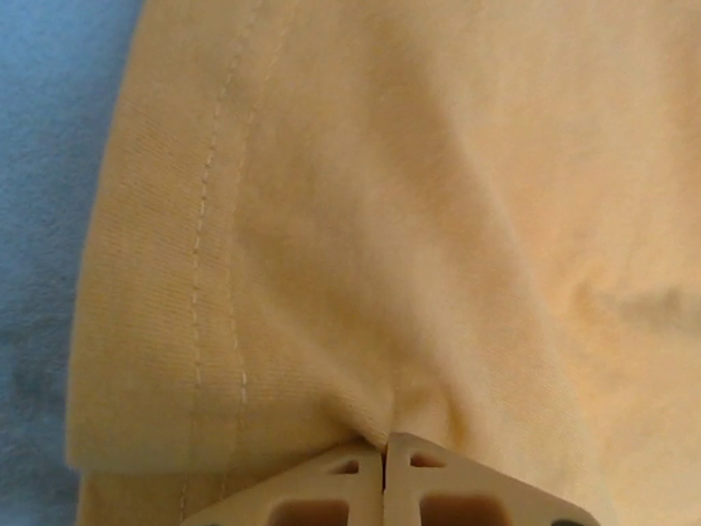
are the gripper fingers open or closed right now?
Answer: They're closed, with the tips together and the fabric bunched up at them.
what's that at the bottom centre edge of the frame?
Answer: the gripper's two beige fingers
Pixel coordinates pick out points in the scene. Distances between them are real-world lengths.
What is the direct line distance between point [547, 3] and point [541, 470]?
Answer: From point [547, 3] to point [541, 470] it is 10.8 cm.
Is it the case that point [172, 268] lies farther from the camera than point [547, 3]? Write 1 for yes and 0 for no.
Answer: 0
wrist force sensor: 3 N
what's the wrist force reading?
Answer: The wrist force sensor reads 3 N.
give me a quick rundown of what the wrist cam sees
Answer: A yellow-orange piece of cloth with a double row of stitching along its edge fills most of the view, lying on a blue surface. The gripper's fingers come in from the bottom and the cloth is creased around their tips.
